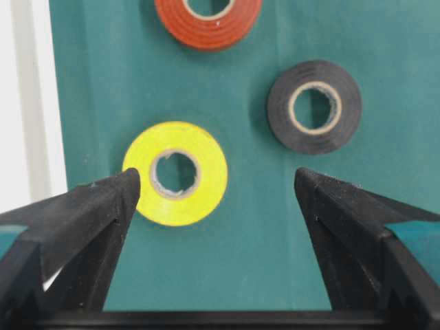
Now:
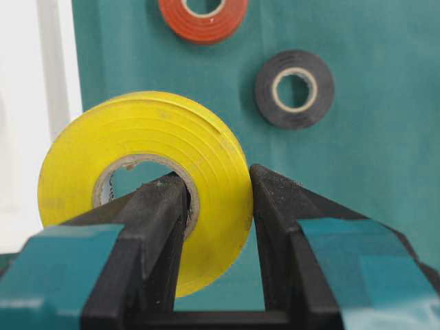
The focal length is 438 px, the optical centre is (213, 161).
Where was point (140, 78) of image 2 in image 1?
[132, 91]
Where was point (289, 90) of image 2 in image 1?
[308, 108]
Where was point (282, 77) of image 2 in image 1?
[301, 92]
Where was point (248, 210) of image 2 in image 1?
moved
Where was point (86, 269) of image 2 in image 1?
on the gripper
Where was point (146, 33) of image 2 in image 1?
[139, 37]
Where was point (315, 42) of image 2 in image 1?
[340, 51]
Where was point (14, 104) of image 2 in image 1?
out of view
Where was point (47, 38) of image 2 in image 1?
[22, 42]
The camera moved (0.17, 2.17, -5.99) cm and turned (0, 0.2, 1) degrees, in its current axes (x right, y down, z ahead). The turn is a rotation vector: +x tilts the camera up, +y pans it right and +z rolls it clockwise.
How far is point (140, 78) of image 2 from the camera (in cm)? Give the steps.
Match in image 1: (132, 91)
Lens distortion: small
Without the rotation = (132, 91) rotated by (0, -0.2, -1) degrees = (129, 92)
Disparity in y = 92 - 78 = 14 px
Pixels from centre = 92 - 161 = -69 px
Depth = (focal length * move down - pixels from centre * move ahead) / disparity = (438 * 2.17 - (-69) * (-5.99)) / 14 = (950.46 - 413.31) / 14 = 537.15 / 14 = 38.4 cm
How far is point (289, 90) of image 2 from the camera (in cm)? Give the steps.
Match in image 1: (308, 108)
Lens distortion: small
Without the rotation = (308, 108) rotated by (0, -0.2, -1) degrees = (305, 106)
Disparity in x = 305 - 289 = 16 px
Pixels from centre = 305 - 213 = 92 px
Depth = (focal length * move right - pixels from centre * move ahead) / disparity = (438 * 0.17 - 92 * (-5.99)) / 16 = (74.46 - (-551.08)) / 16 = 625.54 / 16 = 39.1 cm
